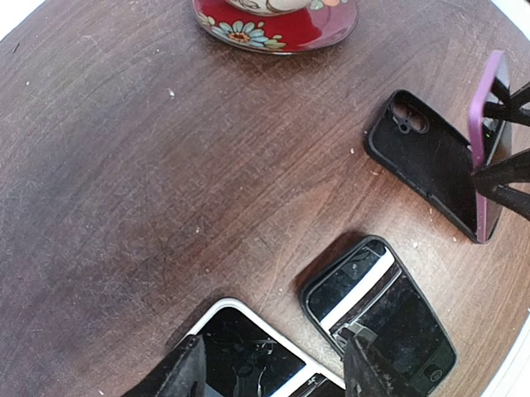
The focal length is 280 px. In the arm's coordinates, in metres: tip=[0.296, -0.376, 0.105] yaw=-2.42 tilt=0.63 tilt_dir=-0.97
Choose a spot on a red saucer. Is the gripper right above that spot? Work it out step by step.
Red saucer: at (315, 26)
Going straight down, the gripper lands at: (263, 310)
Offset right in the image ≈ 0.045 m
Offset up in the image ≈ 0.239 m
Image right, in the arm's axes = (cos(yaw), sin(yaw)) = (cos(-2.42), sin(-2.42)) = (-0.751, -0.661)
Image up, in the arm's axes = (-sin(yaw), cos(yaw)) = (0.661, -0.751)
Move = offset right * image right + offset up * image up = 0.045 * (-0.751, -0.661) + 0.239 * (0.661, -0.751) = (0.124, -0.209) m
Target = tip + move = (0.296, -0.376) + (0.124, -0.209) = (0.420, -0.585) m
Distance to move = sqrt(0.124^2 + (-0.209)^2) = 0.243 m
Lined up (within 0.02 m)? 0.243 >= 0.02, so no
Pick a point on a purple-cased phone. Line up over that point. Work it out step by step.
Purple-cased phone: at (490, 130)
Going straight down, the gripper lands at: (263, 310)
Offset right in the image ≈ 0.140 m
Offset up in the image ≈ 0.109 m
Image right, in the arm's axes = (cos(yaw), sin(yaw)) = (cos(-2.42), sin(-2.42)) = (-0.751, -0.661)
Image up, in the arm's axes = (-sin(yaw), cos(yaw)) = (0.661, -0.751)
Move = offset right * image right + offset up * image up = 0.140 * (-0.751, -0.661) + 0.109 * (0.661, -0.751) = (-0.033, -0.174) m
Target = tip + move = (0.296, -0.376) + (-0.033, -0.174) = (0.263, -0.550) m
Distance to move = sqrt((-0.033)^2 + (-0.174)^2) = 0.177 m
Already lined up (within 0.02 m)? 0.177 >= 0.02, so no
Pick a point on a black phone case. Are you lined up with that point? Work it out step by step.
Black phone case: at (433, 161)
Going straight down, the gripper lands at: (263, 310)
Offset right in the image ≈ 0.144 m
Offset up in the image ≈ 0.114 m
Image right, in the arm's axes = (cos(yaw), sin(yaw)) = (cos(-2.42), sin(-2.42)) = (-0.751, -0.661)
Image up, in the arm's axes = (-sin(yaw), cos(yaw)) = (0.661, -0.751)
Move = offset right * image right + offset up * image up = 0.144 * (-0.751, -0.661) + 0.114 * (0.661, -0.751) = (-0.033, -0.181) m
Target = tip + move = (0.296, -0.376) + (-0.033, -0.181) = (0.263, -0.557) m
Distance to move = sqrt((-0.033)^2 + (-0.181)^2) = 0.184 m
Lined up (within 0.02 m)? 0.184 >= 0.02, so no
